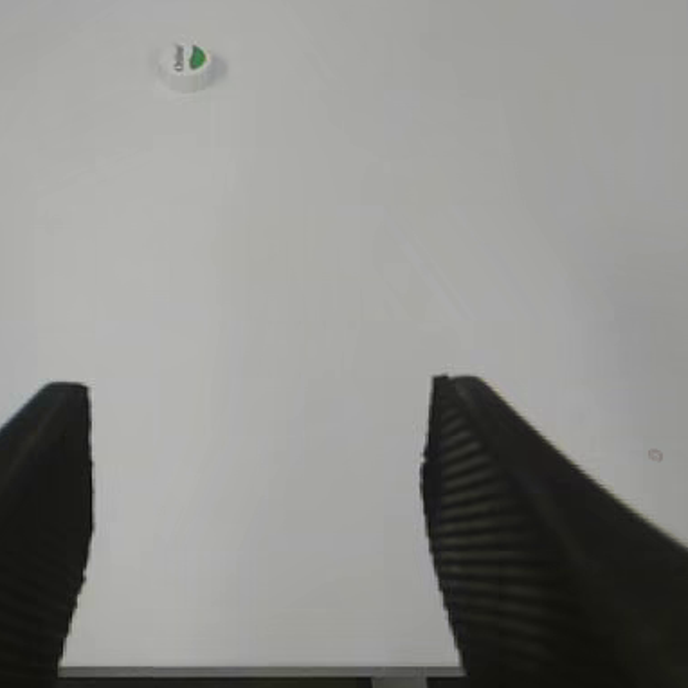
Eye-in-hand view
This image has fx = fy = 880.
<question>How much more must the gripper move forward for its fingers to be level with the cap seen at (190, 69)? Use cm. A rough figure will do.</question>
<answer>approx. 41 centimetres</answer>
<question>Quick one: lateral offset from the jaws to the cap seen at (190, 69)? Use cm. A rough figure will do.</question>
<answer>left by 3 centimetres</answer>
